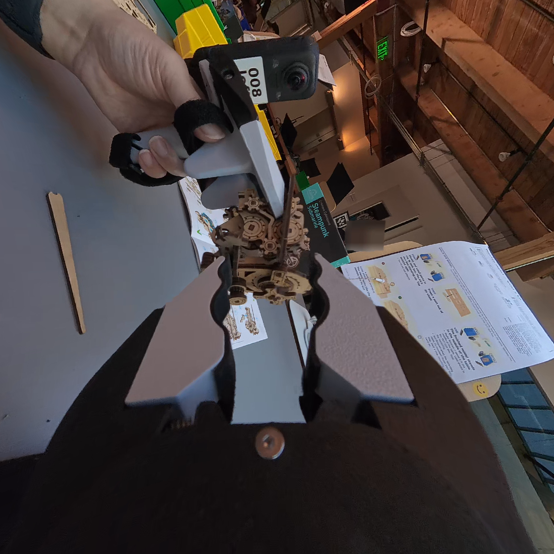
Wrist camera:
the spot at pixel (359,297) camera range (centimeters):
9.8
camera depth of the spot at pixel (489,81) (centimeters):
291.8
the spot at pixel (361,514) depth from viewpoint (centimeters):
4.2
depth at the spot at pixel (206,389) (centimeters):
6.8
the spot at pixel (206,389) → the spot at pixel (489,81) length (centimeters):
451.7
